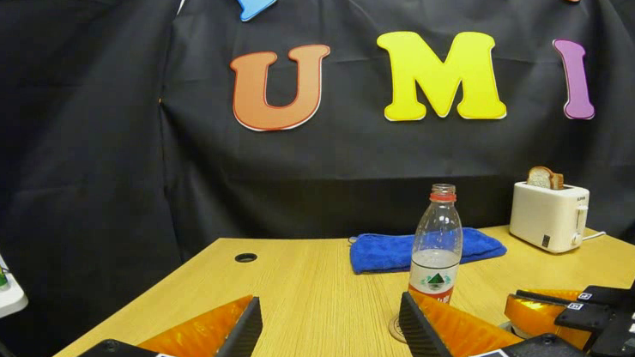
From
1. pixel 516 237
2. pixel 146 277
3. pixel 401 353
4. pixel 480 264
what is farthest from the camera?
pixel 146 277

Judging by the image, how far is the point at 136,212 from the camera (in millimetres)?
668

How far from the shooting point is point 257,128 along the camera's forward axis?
2.388 ft

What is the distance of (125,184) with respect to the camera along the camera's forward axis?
25.32 inches

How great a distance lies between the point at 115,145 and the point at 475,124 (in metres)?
0.97

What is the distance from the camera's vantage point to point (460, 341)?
8.0 centimetres

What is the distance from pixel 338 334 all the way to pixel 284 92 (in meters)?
0.65

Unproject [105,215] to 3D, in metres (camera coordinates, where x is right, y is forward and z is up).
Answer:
(-0.586, 0.585, -0.109)

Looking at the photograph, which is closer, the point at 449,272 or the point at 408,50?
the point at 449,272

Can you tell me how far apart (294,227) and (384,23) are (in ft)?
2.28

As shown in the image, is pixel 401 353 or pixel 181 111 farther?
pixel 181 111

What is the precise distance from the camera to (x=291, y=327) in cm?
31.9

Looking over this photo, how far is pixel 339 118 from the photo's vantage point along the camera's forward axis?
680mm

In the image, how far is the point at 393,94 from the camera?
64.8cm

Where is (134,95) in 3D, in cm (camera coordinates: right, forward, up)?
(-55.3, 65.6, 28.5)

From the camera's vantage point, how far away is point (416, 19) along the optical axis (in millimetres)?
614

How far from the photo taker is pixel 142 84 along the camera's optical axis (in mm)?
678

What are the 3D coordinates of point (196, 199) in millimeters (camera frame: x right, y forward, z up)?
(-376, 787, -71)

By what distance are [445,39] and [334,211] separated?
2.049 ft

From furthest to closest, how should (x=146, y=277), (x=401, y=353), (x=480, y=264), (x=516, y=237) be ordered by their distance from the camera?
(x=146, y=277) → (x=516, y=237) → (x=480, y=264) → (x=401, y=353)

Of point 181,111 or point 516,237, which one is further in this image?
point 181,111

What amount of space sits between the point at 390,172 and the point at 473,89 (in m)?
0.34

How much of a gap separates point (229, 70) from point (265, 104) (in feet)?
0.61
